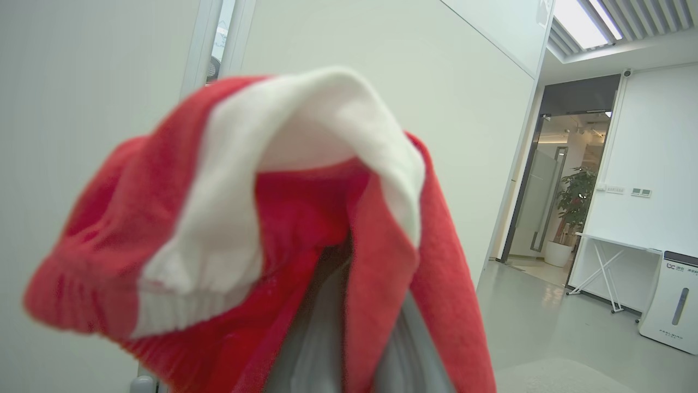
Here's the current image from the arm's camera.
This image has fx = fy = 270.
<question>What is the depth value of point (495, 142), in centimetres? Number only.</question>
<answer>91.7</answer>
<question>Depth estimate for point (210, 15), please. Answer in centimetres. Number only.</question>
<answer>47.1</answer>
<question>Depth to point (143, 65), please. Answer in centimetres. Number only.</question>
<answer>44.3</answer>
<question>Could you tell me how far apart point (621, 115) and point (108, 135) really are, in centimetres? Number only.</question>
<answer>388.2</answer>
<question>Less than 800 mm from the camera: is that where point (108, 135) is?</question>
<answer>Yes.</answer>
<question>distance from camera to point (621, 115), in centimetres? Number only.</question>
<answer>257.5</answer>
